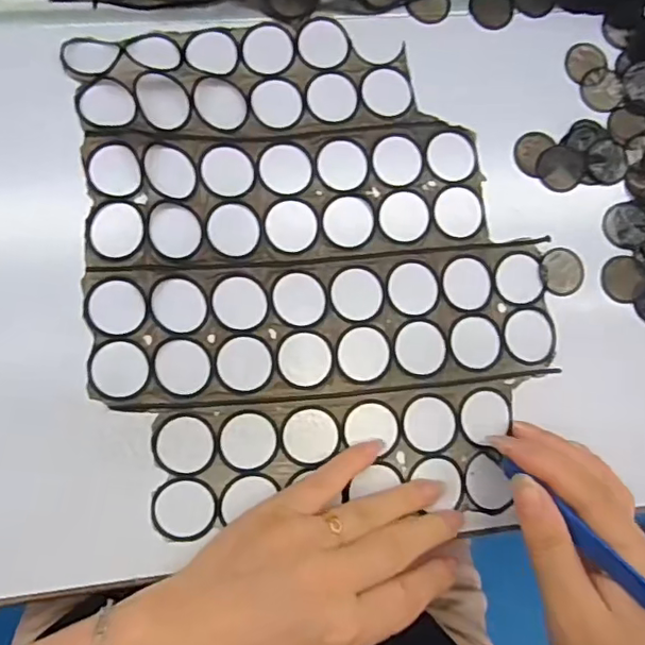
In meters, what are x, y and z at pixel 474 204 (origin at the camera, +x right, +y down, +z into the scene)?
(0.089, -0.070, 0.351)

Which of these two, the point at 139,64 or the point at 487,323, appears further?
the point at 487,323

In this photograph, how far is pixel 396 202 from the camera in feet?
1.129

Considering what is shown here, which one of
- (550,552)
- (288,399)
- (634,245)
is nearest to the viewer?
(550,552)

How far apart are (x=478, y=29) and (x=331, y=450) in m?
0.265

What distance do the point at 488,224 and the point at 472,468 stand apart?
0.455ft

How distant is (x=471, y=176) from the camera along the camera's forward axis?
35.3 cm

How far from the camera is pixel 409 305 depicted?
34.3 centimetres

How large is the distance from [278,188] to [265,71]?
7.0 centimetres

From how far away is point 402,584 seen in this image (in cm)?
30.3

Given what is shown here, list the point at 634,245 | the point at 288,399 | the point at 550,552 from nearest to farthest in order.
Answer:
the point at 550,552 → the point at 288,399 → the point at 634,245

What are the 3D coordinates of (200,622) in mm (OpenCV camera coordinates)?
(-54, 131, 274)

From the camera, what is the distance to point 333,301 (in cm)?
33.7

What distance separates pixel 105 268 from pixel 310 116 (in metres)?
0.144

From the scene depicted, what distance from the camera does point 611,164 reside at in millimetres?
364

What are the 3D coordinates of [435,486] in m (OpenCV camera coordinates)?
(0.060, 0.087, 0.336)

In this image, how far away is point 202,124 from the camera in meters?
0.325

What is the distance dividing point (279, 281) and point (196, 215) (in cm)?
5.9

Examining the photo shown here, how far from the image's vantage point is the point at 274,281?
332mm

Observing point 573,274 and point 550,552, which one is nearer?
point 550,552

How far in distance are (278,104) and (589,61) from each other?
19.5 cm

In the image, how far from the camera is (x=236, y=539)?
0.299 m

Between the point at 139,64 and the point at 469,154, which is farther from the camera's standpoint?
the point at 469,154
